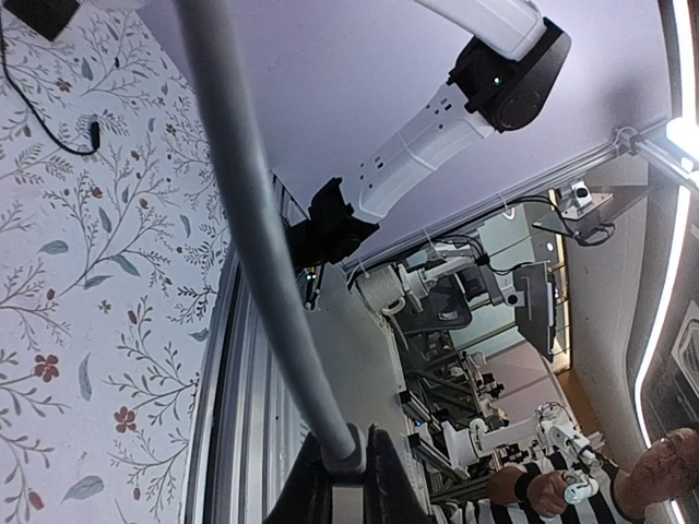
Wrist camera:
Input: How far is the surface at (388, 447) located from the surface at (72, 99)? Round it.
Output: 14 in
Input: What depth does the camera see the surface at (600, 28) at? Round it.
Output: 21 in
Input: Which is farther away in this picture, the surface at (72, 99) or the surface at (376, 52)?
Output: the surface at (376, 52)
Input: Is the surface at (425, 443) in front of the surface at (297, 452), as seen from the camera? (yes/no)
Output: no
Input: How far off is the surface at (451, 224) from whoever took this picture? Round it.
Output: 30 in
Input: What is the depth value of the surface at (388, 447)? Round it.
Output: 3 in
